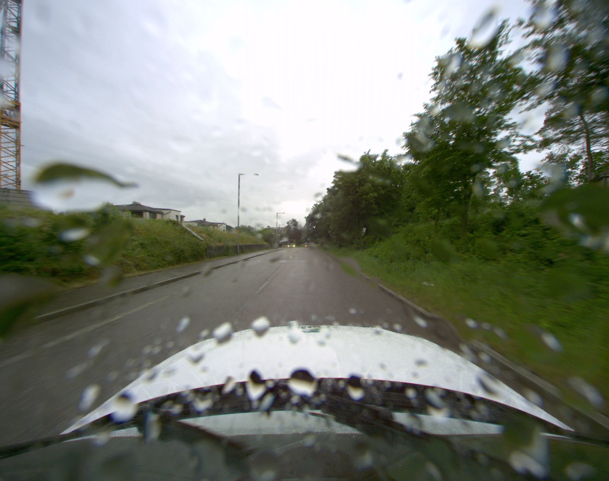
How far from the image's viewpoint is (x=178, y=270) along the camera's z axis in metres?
10.8

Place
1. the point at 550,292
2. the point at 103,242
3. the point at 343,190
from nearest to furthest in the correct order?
the point at 550,292 → the point at 103,242 → the point at 343,190

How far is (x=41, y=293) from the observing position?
5.81m

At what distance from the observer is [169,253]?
12008 mm

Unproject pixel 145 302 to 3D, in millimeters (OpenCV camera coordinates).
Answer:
(-4048, 1550, 5635)

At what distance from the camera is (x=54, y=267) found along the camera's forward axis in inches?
262

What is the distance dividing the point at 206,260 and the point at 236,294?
1047 centimetres

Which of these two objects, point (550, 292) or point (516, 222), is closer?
point (550, 292)

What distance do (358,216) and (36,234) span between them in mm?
18655

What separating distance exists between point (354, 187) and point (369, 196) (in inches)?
110

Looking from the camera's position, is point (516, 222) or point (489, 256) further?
point (516, 222)

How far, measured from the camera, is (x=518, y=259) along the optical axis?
5.29 metres

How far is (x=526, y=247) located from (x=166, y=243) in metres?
14.8

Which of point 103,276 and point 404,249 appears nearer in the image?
point 103,276

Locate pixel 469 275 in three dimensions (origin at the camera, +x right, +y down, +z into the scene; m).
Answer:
(3.92, 0.88, 5.58)

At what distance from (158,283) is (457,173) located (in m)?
12.0

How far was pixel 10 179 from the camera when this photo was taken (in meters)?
19.0

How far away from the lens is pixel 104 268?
26.8 feet

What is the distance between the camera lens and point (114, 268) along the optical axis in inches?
339

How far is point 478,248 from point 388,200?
1366 centimetres

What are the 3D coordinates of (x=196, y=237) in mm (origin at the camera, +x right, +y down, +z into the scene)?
(-7761, -92, 15709)

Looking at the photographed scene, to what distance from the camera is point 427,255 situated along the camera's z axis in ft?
27.3

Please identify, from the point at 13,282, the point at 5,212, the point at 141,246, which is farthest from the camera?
the point at 141,246
